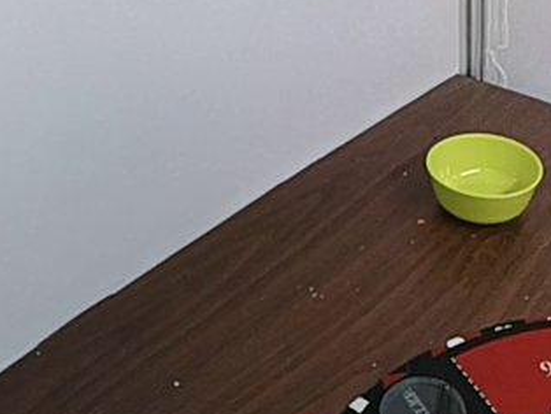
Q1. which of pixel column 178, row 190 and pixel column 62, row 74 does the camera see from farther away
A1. pixel column 178, row 190

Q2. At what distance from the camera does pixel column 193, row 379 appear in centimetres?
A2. 44.7

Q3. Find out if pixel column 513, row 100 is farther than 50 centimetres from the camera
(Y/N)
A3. Y

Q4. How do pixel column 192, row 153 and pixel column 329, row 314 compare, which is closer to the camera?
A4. pixel column 329, row 314

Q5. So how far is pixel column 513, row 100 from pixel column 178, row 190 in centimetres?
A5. 47.2

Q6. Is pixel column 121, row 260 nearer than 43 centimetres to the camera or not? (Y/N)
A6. N

